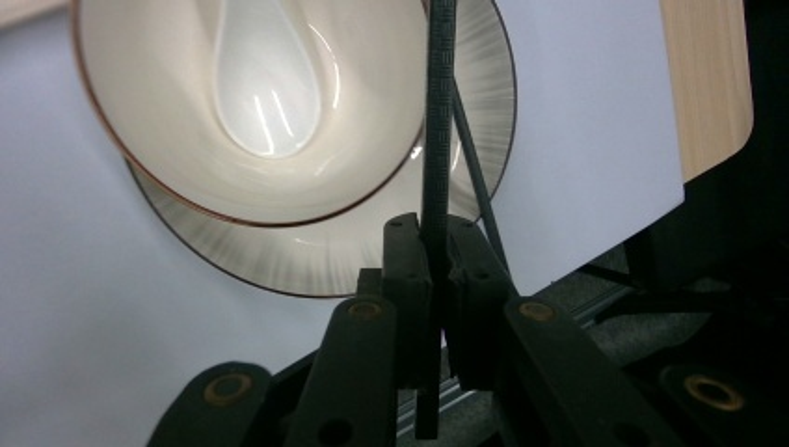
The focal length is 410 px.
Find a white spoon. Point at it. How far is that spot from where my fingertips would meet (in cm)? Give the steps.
Where the fingertips would meet: at (425, 246), depth ~ 11.2 cm
White spoon: at (267, 90), depth ~ 17.3 cm
Ahead = object depth - fingertip depth = 17.3 - 11.2 = 6.1 cm
Right of the fingertips ~ -6.3 cm
Down from the fingertips ~ -6.3 cm
Total distance = sqrt(ahead**2 + right**2 + down**2) = sqrt(6.1**2 + (-6.3)**2 + (-6.3)**2) = 10.8 cm
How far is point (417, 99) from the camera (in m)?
0.16
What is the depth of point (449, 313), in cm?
8.2
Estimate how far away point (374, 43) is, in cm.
17.0
